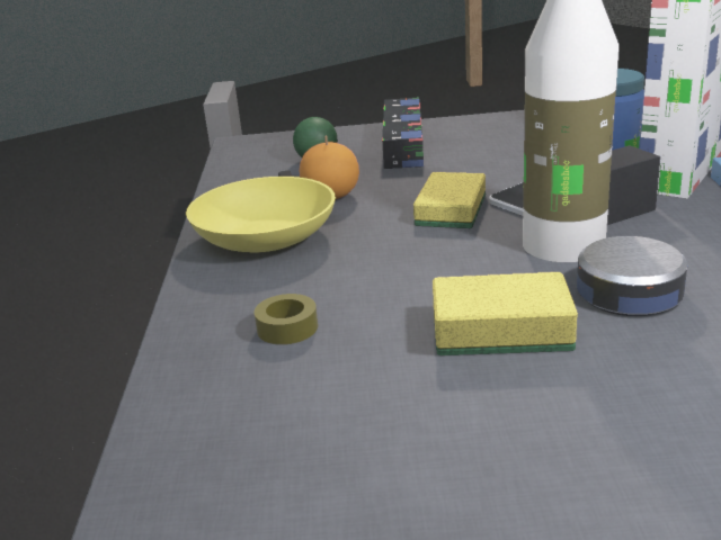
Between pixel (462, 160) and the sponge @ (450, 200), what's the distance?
About 19.2 cm.
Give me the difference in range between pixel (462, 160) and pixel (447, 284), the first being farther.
Pixel (462, 160) is 35.4 cm farther back.
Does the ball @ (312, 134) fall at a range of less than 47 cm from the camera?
no
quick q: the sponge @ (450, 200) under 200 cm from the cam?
yes
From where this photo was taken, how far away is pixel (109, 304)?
The camera is 217.7 cm from pixel (109, 304).
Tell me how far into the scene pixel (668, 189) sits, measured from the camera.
87.2 cm or so.
